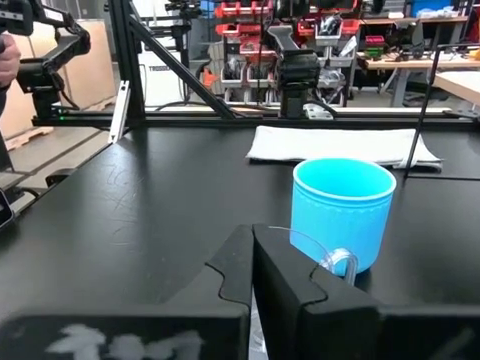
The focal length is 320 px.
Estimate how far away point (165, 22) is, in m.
3.385
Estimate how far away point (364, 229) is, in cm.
26.7
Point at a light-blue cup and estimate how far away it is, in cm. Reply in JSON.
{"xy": [342, 186], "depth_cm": 32.7}
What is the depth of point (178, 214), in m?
0.419
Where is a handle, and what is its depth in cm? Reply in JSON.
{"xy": [340, 255], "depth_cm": 21.8}
